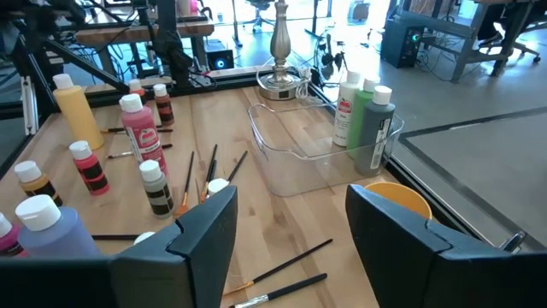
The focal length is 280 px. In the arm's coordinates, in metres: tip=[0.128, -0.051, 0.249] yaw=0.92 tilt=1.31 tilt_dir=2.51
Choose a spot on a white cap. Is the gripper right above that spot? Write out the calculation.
White cap: at (37, 210)
Where the gripper would land: below the picture
Error right in the picture ≈ -0.227 m
Error up in the picture ≈ 0.091 m
Picture right, in the arm's axes = (cos(yaw), sin(yaw)) = (cos(0.92), sin(0.92)) = (0.606, 0.796)
Picture up, in the arm's axes = (-sin(yaw), cos(yaw)) = (-0.796, 0.606)
Move = error right × picture right + error up × picture up = -0.227 × (0.606, 0.796) + 0.091 × (-0.796, 0.606) = (-0.210, -0.126) m
Goal = tip + move = (0.128, -0.051) + (-0.210, -0.126) = (-0.082, -0.177) m
Distance to move = √((-0.210)² + (-0.126)²) = 0.245 m
Lined up (within 0.02 m)? 0.245 ≥ 0.02, so no
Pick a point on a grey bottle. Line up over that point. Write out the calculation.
Grey bottle: at (377, 115)
Where the gripper would land: below the picture
Error right in the picture ≈ 0.153 m
Error up in the picture ≈ 0.326 m
Picture right, in the arm's axes = (cos(yaw), sin(yaw)) = (cos(0.92), sin(0.92)) = (0.606, 0.796)
Picture up, in the arm's axes = (-sin(yaw), cos(yaw)) = (-0.796, 0.606)
Move = error right × picture right + error up × picture up = 0.153 × (0.606, 0.796) + 0.326 × (-0.796, 0.606) = (-0.167, 0.319) m
Goal = tip + move = (0.128, -0.051) + (-0.167, 0.319) = (-0.039, 0.268) m
Distance to move = √((-0.167)² + 0.319²) = 0.360 m
Lined up already (within 0.02 m)? 0.360 ≥ 0.02, so no
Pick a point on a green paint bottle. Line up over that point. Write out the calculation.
Green paint bottle: at (365, 94)
Where the gripper would land: below the picture
Error right in the picture ≈ 0.145 m
Error up in the picture ≈ 0.381 m
Picture right, in the arm's axes = (cos(yaw), sin(yaw)) = (cos(0.92), sin(0.92)) = (0.606, 0.796)
Picture up, in the arm's axes = (-sin(yaw), cos(yaw)) = (-0.796, 0.606)
Move = error right × picture right + error up × picture up = 0.145 × (0.606, 0.796) + 0.381 × (-0.796, 0.606) = (-0.215, 0.346) m
Goal = tip + move = (0.128, -0.051) + (-0.215, 0.346) = (-0.087, 0.295) m
Distance to move = √((-0.215)² + 0.346²) = 0.407 m
Lined up already (within 0.02 m)? 0.407 ≥ 0.02, so no
